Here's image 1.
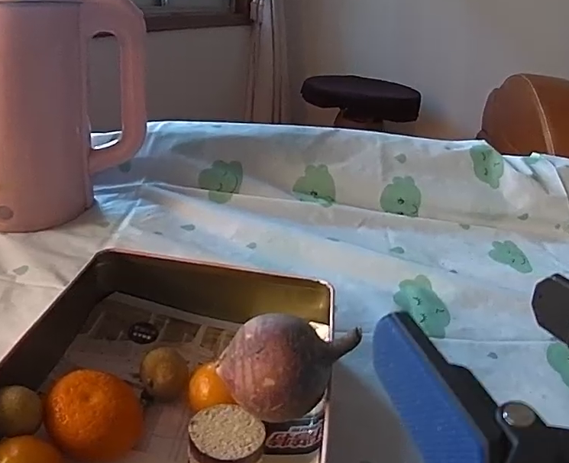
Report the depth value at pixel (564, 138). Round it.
123 centimetres.
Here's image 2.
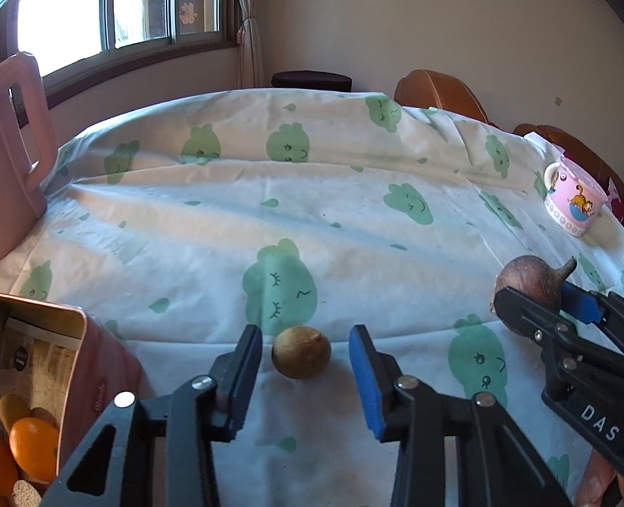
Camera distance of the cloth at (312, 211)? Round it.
21 centimetres.
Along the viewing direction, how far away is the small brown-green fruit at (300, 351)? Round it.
11 centimetres.
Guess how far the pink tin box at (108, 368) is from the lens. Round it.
8 centimetres.
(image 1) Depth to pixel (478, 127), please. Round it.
241 centimetres.
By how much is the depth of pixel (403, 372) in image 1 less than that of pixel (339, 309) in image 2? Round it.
4 centimetres.
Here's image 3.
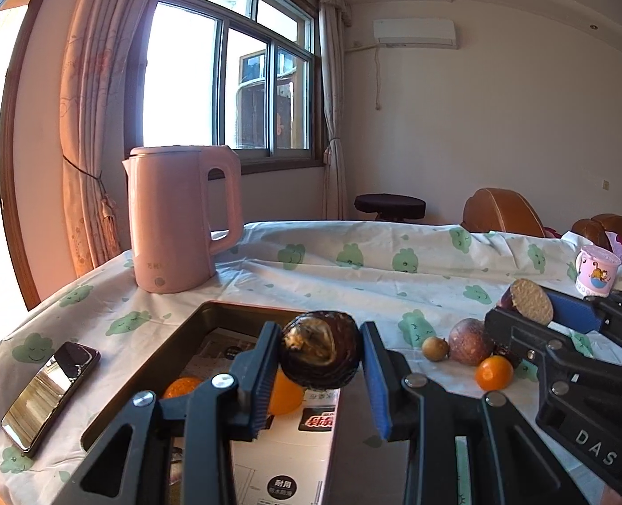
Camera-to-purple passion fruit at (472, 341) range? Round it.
21 centimetres.
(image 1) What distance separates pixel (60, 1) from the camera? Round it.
32 centimetres.
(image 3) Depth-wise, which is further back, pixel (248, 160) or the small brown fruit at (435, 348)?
Pixel (248, 160).
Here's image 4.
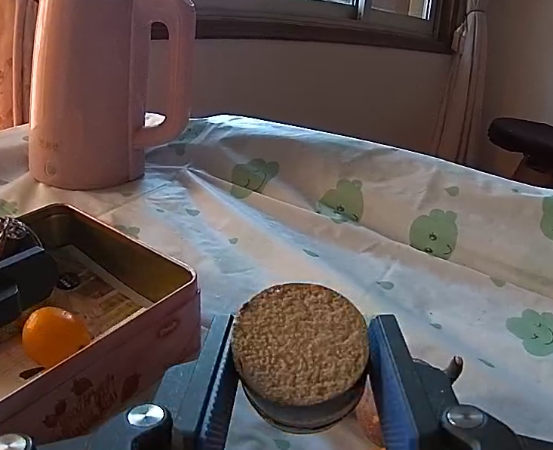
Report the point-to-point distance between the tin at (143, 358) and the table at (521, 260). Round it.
31 centimetres.
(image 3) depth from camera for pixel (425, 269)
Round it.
42 centimetres.
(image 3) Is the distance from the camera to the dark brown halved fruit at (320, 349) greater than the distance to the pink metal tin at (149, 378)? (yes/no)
No.
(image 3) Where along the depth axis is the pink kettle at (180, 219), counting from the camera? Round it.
35 centimetres.
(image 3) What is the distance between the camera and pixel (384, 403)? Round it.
7 centimetres.
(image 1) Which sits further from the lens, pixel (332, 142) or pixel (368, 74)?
Pixel (368, 74).
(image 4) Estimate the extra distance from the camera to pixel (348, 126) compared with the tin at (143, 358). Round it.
162 centimetres.
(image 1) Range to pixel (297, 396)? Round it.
18 centimetres.
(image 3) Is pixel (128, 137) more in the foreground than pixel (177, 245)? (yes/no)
No.
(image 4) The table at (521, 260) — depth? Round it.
36 centimetres.
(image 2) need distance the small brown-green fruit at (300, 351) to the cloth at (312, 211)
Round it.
12 centimetres.
